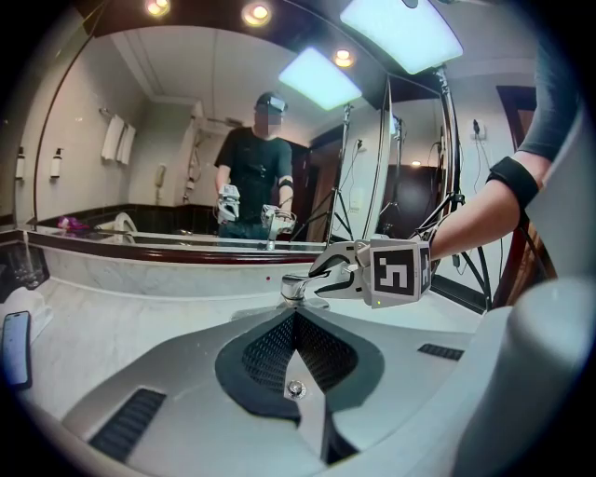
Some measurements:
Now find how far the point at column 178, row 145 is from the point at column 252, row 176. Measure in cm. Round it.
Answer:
132
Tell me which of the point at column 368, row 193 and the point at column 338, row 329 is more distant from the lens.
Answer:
point at column 368, row 193
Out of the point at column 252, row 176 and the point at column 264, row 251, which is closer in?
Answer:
point at column 264, row 251
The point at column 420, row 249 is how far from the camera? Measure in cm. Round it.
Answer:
12
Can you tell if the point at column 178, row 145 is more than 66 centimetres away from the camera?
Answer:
Yep.
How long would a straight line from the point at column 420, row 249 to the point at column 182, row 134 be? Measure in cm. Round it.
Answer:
211
